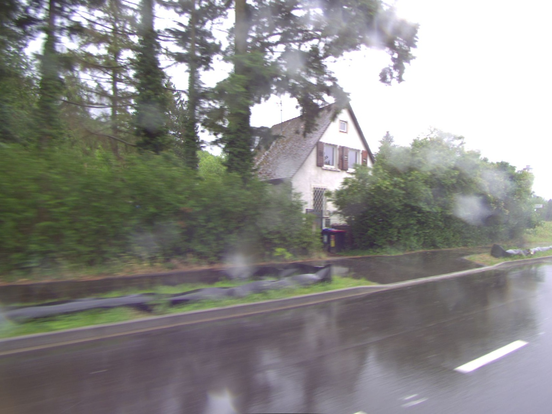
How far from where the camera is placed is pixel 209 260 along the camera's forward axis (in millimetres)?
9759

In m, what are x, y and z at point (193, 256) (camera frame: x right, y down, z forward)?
(-2.23, 1.29, 9.30)

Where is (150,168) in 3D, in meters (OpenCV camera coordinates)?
(-3.11, -0.93, 8.54)

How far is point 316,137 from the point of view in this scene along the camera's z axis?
20.3 m

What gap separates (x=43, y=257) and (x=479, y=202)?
18.3 meters

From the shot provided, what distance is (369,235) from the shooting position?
14152 millimetres

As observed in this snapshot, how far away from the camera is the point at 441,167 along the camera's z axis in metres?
14.1

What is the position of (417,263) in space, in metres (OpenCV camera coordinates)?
(6.21, 2.39, 14.68)

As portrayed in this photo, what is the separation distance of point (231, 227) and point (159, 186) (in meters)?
2.52

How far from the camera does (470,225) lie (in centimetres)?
1734

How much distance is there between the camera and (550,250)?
15.2 metres

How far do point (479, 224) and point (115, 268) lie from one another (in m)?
17.6

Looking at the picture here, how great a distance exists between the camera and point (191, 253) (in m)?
9.49

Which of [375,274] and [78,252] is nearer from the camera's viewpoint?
[78,252]

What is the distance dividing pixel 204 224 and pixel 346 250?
7.27m

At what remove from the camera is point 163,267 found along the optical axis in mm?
8804

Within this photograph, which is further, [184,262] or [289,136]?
[289,136]

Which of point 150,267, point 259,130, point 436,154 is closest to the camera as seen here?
point 150,267

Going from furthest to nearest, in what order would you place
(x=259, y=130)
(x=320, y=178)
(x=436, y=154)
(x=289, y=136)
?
(x=289, y=136) → (x=320, y=178) → (x=436, y=154) → (x=259, y=130)

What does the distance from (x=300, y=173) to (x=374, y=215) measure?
277 inches

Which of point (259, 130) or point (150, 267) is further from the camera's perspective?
point (259, 130)

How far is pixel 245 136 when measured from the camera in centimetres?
1265

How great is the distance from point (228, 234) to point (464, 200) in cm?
1194
